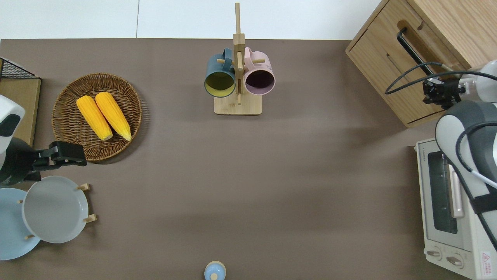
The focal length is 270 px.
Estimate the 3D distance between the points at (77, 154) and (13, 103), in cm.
14.2
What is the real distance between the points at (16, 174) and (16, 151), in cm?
3.4
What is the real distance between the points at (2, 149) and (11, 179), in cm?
6.4
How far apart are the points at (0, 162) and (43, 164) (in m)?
0.092
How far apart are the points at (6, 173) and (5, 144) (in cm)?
4.7
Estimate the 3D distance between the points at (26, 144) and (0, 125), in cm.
7.9
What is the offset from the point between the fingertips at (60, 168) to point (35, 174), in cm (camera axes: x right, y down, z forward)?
-4.1, 1.1, -1.1
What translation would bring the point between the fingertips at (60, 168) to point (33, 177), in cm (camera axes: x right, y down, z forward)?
-3.8, 1.6, -1.8
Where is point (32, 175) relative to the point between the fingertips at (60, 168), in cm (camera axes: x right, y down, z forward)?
-3.9, 1.2, -2.1
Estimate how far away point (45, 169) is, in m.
0.447
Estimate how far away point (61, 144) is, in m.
0.434
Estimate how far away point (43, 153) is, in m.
0.427
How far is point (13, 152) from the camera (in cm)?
37.4
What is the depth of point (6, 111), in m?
0.342
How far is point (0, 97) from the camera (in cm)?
35.0
